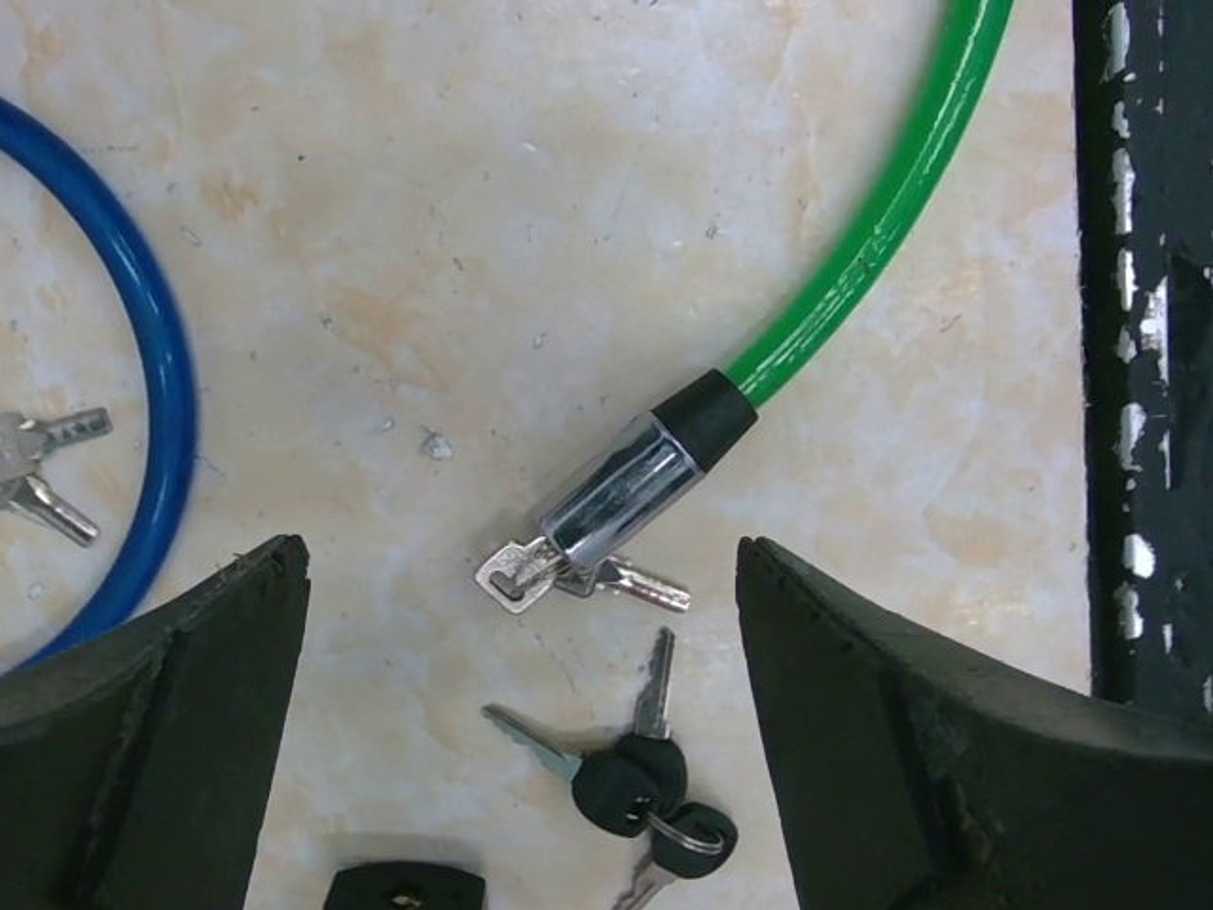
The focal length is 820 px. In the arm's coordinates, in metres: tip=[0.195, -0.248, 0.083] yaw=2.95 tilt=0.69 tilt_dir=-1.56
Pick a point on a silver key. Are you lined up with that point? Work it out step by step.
Silver key: at (651, 725)
Going straight down, the gripper lands at: (566, 477)
Error right in the picture ≈ 0.025 m
Error up in the picture ≈ -0.071 m
Picture right, in the arm's axes = (cos(yaw), sin(yaw)) = (cos(2.95), sin(2.95)) = (-0.982, 0.190)
Picture up, in the arm's axes = (-sin(yaw), cos(yaw)) = (-0.190, -0.982)
Move = error right × picture right + error up × picture up = 0.025 × (-0.982, 0.190) + (-0.071) × (-0.190, -0.982) = (-0.011, 0.074) m
Goal = tip + move = (0.195, -0.248) + (-0.011, 0.074) = (0.184, -0.174) m
Distance to move = √((-0.011)² + 0.074²) = 0.075 m
Lined up (within 0.02 m)? 0.075 ≥ 0.02, so no
